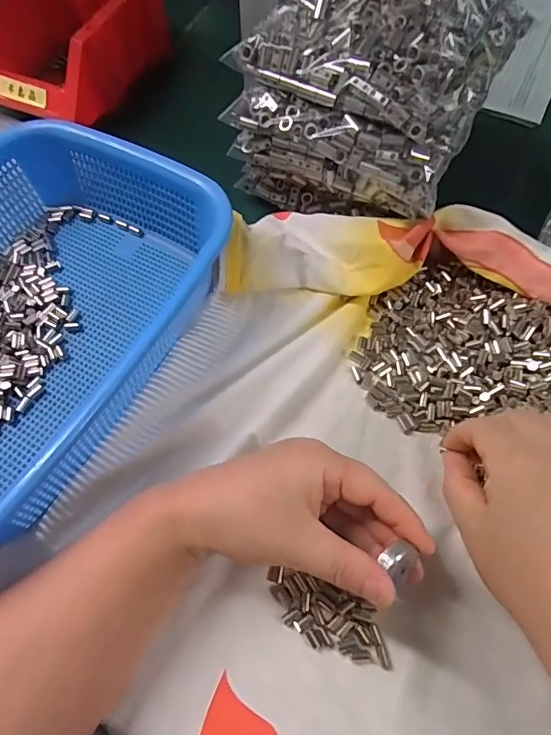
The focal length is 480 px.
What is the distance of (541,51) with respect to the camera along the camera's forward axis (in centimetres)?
51.9

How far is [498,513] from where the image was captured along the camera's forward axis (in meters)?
0.240

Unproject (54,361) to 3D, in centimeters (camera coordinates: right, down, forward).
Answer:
(-15.8, -0.4, 34.0)

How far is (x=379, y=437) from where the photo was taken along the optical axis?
0.332 m

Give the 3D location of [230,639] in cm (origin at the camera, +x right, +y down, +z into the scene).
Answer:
(-2.6, 15.4, 27.4)

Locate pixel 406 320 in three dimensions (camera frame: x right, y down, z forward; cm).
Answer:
(9.7, -3.5, 36.3)

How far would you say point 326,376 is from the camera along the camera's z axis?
1.145 feet

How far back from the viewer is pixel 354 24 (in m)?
0.314

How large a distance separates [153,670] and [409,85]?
377 mm

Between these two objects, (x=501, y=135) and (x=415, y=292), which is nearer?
(x=415, y=292)

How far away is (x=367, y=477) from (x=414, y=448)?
0.091 m

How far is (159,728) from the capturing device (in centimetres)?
25.4

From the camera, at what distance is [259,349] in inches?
13.66

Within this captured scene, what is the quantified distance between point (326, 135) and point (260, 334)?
0.142 metres

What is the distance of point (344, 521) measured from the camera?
0.275m

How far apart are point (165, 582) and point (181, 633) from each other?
2.13 inches

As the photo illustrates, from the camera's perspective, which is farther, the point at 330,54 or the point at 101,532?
the point at 330,54

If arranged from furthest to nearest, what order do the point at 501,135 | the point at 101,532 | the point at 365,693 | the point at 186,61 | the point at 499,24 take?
the point at 186,61
the point at 501,135
the point at 499,24
the point at 365,693
the point at 101,532

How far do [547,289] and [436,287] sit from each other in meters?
0.073

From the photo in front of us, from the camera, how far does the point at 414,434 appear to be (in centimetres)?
33.2

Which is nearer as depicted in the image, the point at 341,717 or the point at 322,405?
the point at 341,717

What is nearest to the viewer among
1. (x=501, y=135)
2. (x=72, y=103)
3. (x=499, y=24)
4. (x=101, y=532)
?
(x=101, y=532)

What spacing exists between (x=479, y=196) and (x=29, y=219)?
0.411 metres
